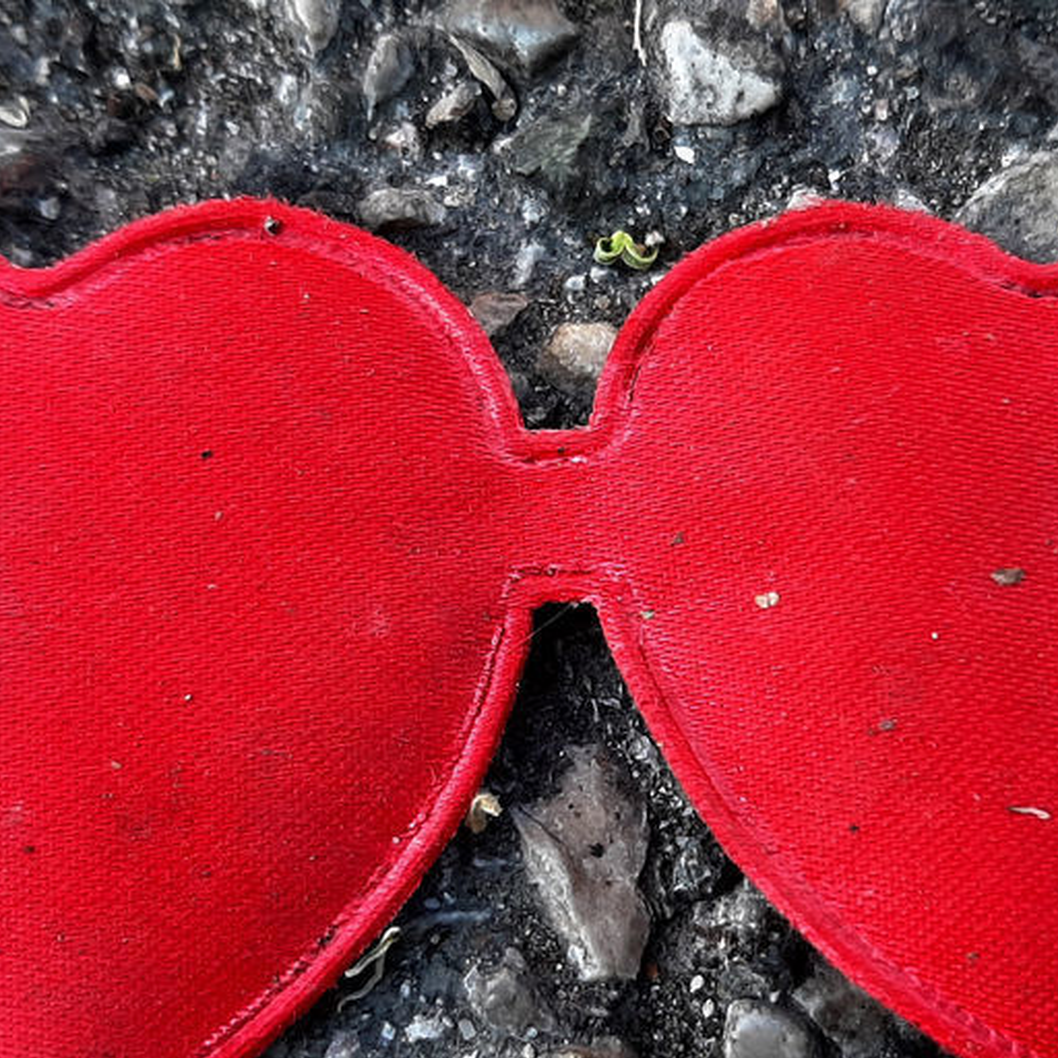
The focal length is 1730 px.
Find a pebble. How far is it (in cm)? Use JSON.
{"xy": [592, 866], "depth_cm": 7.6}
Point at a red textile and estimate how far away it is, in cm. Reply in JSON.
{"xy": [341, 567], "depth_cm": 7.4}
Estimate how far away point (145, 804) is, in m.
0.072
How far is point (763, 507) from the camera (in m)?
0.074
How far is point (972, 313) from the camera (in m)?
0.076
